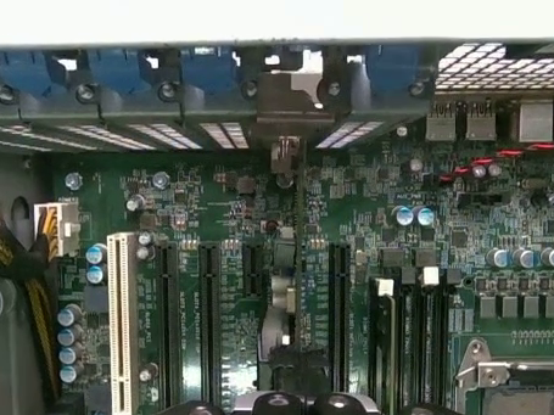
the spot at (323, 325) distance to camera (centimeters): 23.0
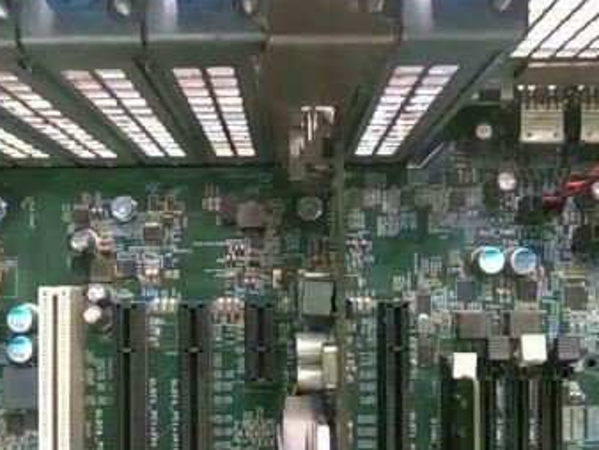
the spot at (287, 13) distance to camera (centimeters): 11.4
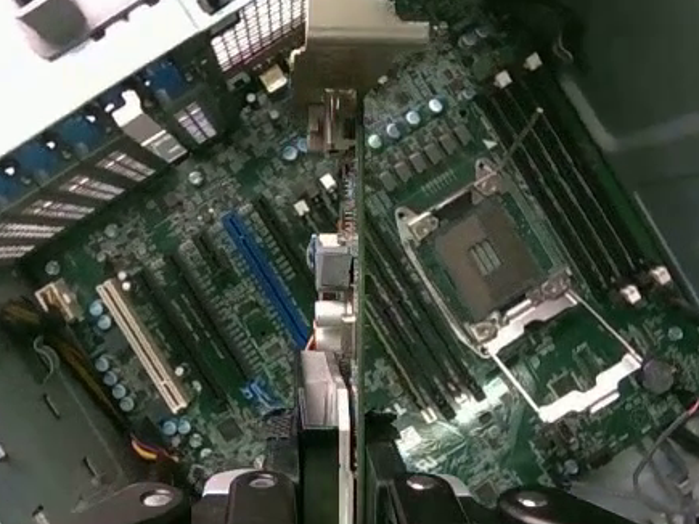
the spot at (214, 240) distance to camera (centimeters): 36.9
